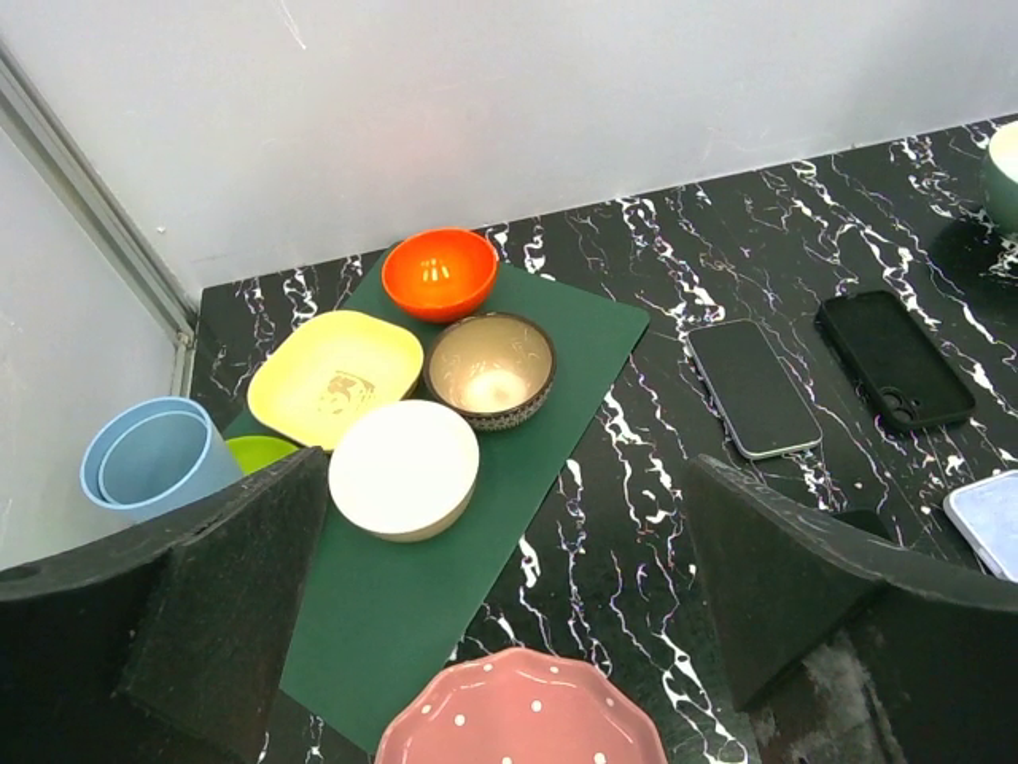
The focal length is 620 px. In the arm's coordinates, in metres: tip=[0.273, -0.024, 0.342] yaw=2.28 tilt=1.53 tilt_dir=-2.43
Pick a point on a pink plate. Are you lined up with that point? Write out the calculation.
Pink plate: pixel (514, 707)
Spot straight below the gripper: (556, 719)
Error right in the image ~ -0.028 m
Error up in the image ~ 0.008 m
Image right, in the arm's axes = (cos(yaw), sin(yaw)) = (cos(2.28), sin(2.28)) = (-0.651, 0.759)
Image up, in the arm's axes = (-sin(yaw), cos(yaw)) = (-0.759, -0.651)
Move = error right * image right + error up * image up = -0.028 * (-0.651, 0.759) + 0.008 * (-0.759, -0.651) = (0.012, -0.026) m
Goal = tip + move = (0.273, -0.024) + (0.012, -0.026) = (0.285, -0.050) m
Distance to move = sqrt(0.012**2 + (-0.026)**2) = 0.029 m
Lined up (within 0.02 m)? 0.029 >= 0.02, so no
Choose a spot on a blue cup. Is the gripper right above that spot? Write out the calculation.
Blue cup: pixel (161, 457)
Spot straight below the gripper: (556, 719)
Error right in the image ~ -0.279 m
Error up in the image ~ 0.160 m
Image right, in the arm's axes = (cos(yaw), sin(yaw)) = (cos(2.28), sin(2.28)) = (-0.651, 0.759)
Image up, in the arm's axes = (-sin(yaw), cos(yaw)) = (-0.759, -0.651)
Move = error right * image right + error up * image up = -0.279 * (-0.651, 0.759) + 0.160 * (-0.759, -0.651) = (0.060, -0.316) m
Goal = tip + move = (0.273, -0.024) + (0.060, -0.316) = (0.333, -0.340) m
Distance to move = sqrt(0.060**2 + (-0.316)**2) = 0.322 m
Lined up (within 0.02 m)? 0.322 >= 0.02, so no
